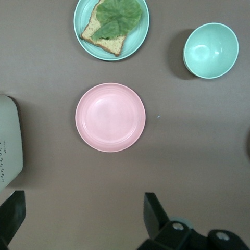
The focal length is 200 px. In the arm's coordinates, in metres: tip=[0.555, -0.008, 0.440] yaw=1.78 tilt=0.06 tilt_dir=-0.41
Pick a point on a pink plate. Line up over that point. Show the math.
Pink plate: pixel (110, 117)
Spot straight below the gripper: (99, 127)
Offset right in the image: about 0.032 m
Offset up in the image: about 0.030 m
Image right, in the arm's axes = (cos(yaw), sin(yaw)) = (cos(1.78), sin(1.78)) = (-0.208, 0.978)
Image up, in the arm's axes = (-sin(yaw), cos(yaw)) = (-0.978, -0.208)
Move = offset right * image right + offset up * image up = 0.032 * (-0.208, 0.978) + 0.030 * (-0.978, -0.208) = (-0.036, 0.025) m
New position = tip + move = (0.555, -0.008) + (-0.036, 0.025) = (0.519, 0.017) m
Distance to move = sqrt((-0.036)^2 + 0.025^2) = 0.044 m
Lined up to begin with (within 0.02 m)? 0.044 >= 0.02, so no
